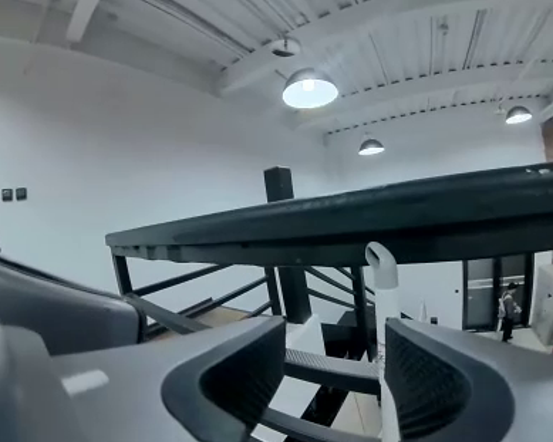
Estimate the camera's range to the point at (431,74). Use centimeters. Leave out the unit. 245.7
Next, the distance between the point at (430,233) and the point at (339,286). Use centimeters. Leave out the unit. 232.5
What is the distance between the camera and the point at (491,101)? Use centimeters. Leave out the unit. 287.1
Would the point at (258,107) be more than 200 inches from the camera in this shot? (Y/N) N
